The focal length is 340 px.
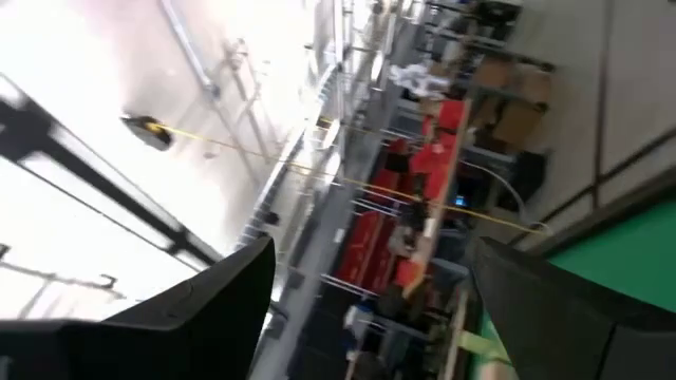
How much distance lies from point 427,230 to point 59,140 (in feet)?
7.73

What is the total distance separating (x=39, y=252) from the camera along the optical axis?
2.05 metres

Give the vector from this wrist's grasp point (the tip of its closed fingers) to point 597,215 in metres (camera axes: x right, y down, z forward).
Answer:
(0.293, 0.009, 0.290)

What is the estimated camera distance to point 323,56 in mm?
4364

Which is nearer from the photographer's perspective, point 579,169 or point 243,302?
point 243,302

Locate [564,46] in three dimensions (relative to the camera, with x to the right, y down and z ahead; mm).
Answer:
(2107, -1366, 3181)

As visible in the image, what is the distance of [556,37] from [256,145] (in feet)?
11.02

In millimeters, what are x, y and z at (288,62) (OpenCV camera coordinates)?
(-566, -1452, 3826)

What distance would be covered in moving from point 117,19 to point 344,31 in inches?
110.02

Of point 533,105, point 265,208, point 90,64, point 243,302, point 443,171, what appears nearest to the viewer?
point 243,302

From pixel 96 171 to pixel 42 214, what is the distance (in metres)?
0.45

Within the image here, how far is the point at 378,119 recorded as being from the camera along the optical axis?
4.80 meters

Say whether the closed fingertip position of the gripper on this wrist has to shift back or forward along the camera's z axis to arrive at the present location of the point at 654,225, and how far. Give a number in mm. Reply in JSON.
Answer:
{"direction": "forward", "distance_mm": 222}

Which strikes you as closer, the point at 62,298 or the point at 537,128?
the point at 62,298

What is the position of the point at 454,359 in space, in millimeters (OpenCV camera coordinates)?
(245, 356, 726)

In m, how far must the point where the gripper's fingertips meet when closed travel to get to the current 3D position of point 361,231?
4.10

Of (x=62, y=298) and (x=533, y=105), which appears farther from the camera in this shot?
(x=533, y=105)

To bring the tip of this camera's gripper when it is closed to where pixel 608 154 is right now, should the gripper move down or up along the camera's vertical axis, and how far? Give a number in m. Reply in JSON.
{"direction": "up", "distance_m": 0.235}

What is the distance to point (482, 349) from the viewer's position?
552 mm

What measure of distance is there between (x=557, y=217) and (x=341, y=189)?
2.90 m

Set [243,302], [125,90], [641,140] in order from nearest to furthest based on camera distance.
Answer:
[243,302], [641,140], [125,90]

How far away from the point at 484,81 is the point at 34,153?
344.2cm

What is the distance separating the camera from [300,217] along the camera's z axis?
4.65 meters

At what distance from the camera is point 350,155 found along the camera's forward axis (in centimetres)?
481.9

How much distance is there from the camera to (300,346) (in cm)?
404.8

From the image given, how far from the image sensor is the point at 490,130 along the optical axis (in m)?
3.57

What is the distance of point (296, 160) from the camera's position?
4625 mm
